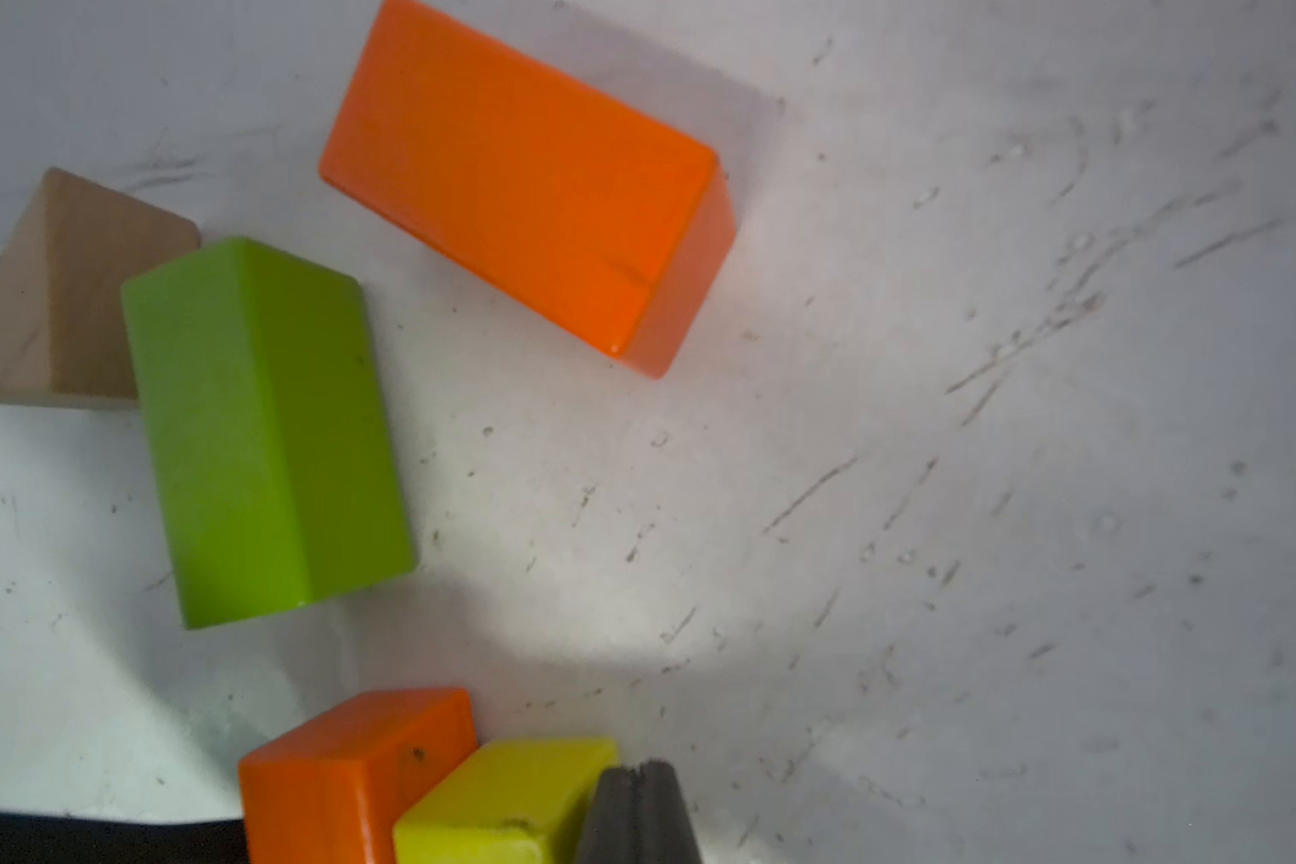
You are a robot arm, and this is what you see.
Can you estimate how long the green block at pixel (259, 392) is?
59 mm.

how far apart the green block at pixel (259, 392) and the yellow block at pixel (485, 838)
77 mm.

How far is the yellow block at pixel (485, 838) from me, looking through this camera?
86 mm.

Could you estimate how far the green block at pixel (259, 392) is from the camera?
96 mm.

